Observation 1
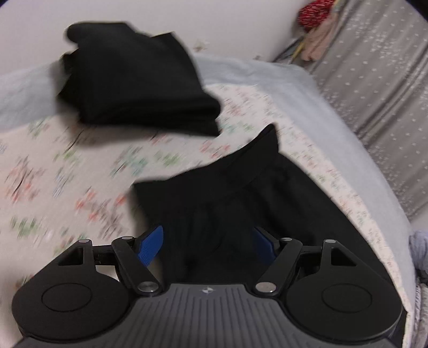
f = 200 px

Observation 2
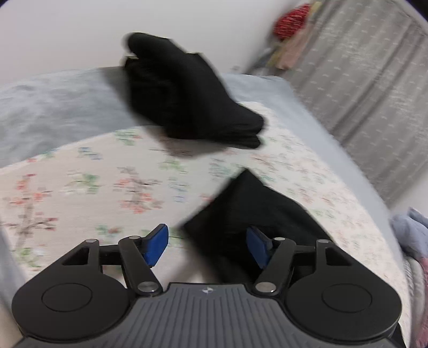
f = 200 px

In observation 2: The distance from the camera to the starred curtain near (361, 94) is 151.9cm.
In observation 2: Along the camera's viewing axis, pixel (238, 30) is 132.4cm out.
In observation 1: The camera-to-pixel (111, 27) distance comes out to 22.8cm.
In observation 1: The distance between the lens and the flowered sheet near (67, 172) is 18.4cm.
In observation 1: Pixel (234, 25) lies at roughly 113.4cm from the camera.
